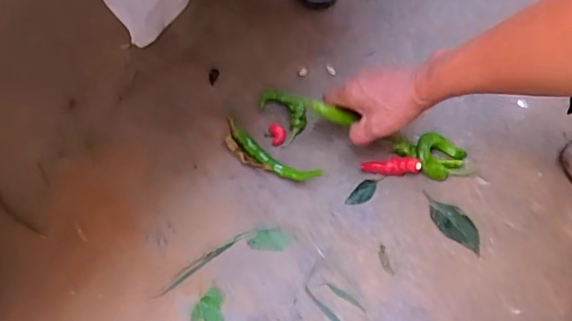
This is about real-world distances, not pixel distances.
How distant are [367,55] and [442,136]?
14.8cm

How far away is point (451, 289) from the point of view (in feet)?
1.729

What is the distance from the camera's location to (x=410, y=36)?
683 millimetres

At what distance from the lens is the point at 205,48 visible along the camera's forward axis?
0.658 m

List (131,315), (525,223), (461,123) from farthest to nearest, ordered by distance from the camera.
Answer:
(461,123)
(525,223)
(131,315)

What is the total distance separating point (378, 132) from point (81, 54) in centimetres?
39.0

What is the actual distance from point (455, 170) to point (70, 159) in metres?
0.438

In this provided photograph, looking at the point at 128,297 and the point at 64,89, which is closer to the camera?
the point at 128,297

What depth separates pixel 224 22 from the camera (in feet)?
2.226

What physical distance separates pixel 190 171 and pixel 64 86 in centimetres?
19.4

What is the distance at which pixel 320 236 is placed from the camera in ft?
1.838

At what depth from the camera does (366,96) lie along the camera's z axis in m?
0.529

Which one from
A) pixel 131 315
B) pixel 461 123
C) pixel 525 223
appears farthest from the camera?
pixel 461 123

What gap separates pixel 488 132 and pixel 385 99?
0.185 m

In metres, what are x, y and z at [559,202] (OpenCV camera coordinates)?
(0.310, 0.047, 0.584)

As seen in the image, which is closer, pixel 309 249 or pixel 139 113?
pixel 309 249

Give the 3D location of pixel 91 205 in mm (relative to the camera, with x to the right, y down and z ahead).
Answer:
(-211, 49, 560)

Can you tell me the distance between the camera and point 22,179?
1.867 feet

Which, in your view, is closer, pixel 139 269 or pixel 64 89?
pixel 139 269

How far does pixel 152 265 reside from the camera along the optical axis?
534mm

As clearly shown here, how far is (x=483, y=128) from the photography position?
62.9cm

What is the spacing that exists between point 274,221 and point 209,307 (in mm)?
115

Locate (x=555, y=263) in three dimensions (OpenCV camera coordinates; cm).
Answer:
(28.8, 11.0, 55.2)
